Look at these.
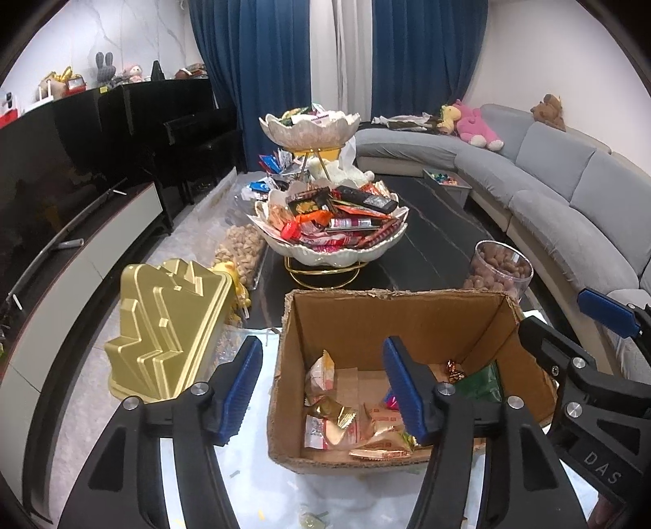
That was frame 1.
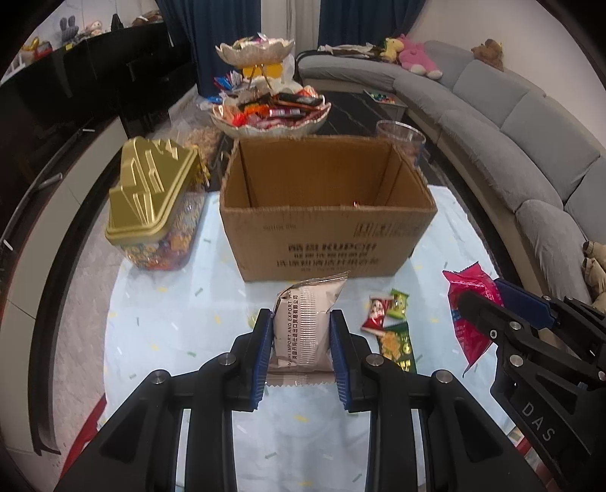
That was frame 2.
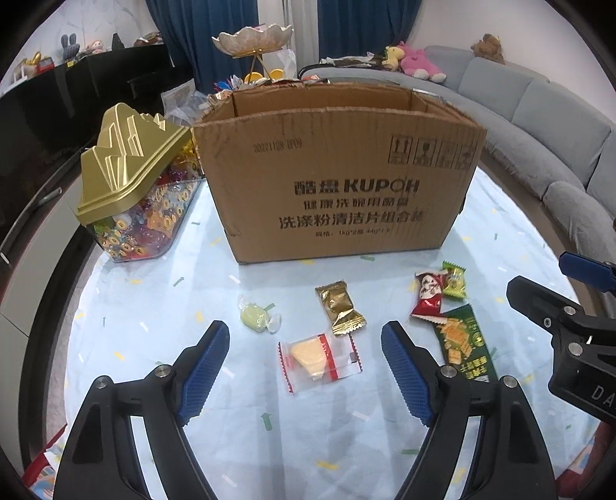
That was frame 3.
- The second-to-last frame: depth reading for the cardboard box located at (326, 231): 24.0 cm
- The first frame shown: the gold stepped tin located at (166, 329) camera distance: 21.1 cm
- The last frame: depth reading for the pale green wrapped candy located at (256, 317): 19.5 cm
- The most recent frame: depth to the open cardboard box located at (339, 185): 17.3 cm
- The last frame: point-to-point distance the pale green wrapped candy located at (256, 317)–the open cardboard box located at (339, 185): 12.8 cm
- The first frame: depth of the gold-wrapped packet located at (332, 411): 25.7 cm
